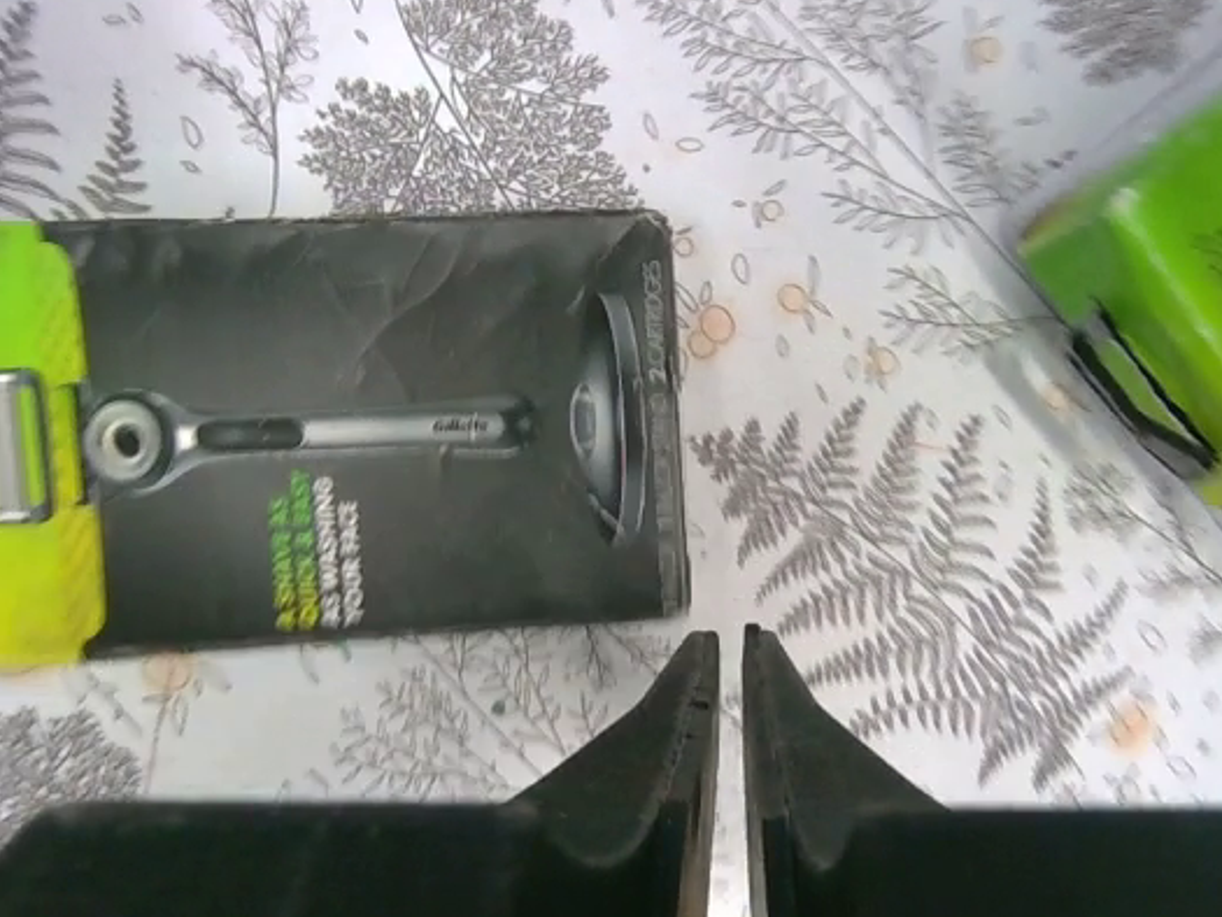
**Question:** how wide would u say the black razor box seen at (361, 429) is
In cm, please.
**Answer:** 9.4 cm

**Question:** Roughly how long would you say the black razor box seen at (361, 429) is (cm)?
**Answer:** 13.2 cm

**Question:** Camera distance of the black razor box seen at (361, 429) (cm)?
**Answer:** 20.8 cm

